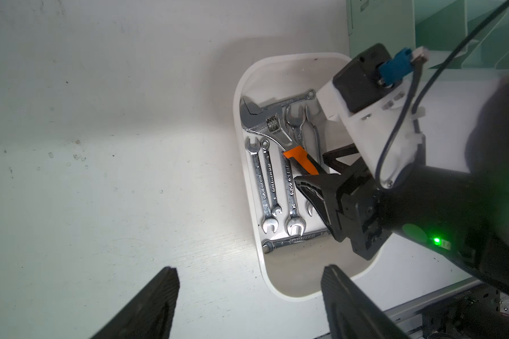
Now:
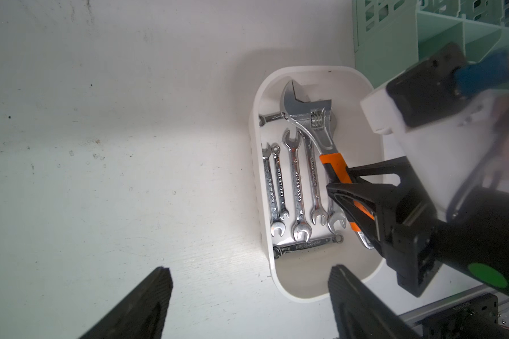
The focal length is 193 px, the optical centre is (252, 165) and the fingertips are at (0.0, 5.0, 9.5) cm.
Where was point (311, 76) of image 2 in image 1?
[296, 65]
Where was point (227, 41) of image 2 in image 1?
[209, 30]
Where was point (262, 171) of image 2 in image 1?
[249, 167]
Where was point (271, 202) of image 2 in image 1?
[263, 199]
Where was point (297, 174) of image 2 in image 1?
[288, 167]
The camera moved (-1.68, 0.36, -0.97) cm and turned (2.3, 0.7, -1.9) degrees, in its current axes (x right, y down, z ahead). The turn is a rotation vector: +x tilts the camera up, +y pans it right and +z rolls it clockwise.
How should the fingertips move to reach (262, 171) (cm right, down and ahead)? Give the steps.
Match in image 1: (249, 167)
Lens distortion: small
Corrected for the turn = (249, 167) rotated by (-2.3, -0.7, 1.9) degrees = (246, 175)
Shift in x = 246 − 262 = -16 px
Pixels from centre = 246 − 252 = -6 px
Depth = (focal length × move right − pixels from centre × move ahead) / shift = (193 × (-1.68) − (-6) × (-0.97)) / (-16) = (-324.24 − 5.82) / (-16) = -330.06 / (-16) = 20.6 cm
Right of the camera = (x − centre x) × depth / focal length = (262 − 252) × 20.6 / 193 = 1.1 cm
Down from the camera = (y − centre y) × depth / focal length = (171 − 165) × 20.6 / 193 = 0.6 cm
Offset = (right, down, depth) − fingertips = (1.1, 0.6, 20.6) − (0.0, 5.0, 9.5) = (1.1, -4.4, 11.1) cm
Would closing now pinch that exact spot? no
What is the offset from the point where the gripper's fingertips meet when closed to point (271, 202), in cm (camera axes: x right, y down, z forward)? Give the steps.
Match in image 1: (263, 199)
Lens distortion: small
Corrected for the turn = (263, 199) rotated by (-2.3, -0.7, 1.9) degrees = (259, 207)
Shift in x = 259 − 271 = -12 px
Pixels from centre = 259 − 252 = 7 px
Depth = (focal length × move right − pixels from centre × move ahead) / shift = (193 × (-1.68) − 7 × (-0.97)) / (-12) = (-324.24 − (-6.79)) / (-12) = -317.45 / (-12) = 26.5 cm
Right of the camera ≈ 2.6 cm
Down from the camera ≈ 4.7 cm
Offset = (right, down, depth) − fingertips = (2.6, 4.7, 26.5) − (0.0, 5.0, 9.5) = (2.6, -0.3, 17.0) cm
Would closing now pinch that exact spot? no
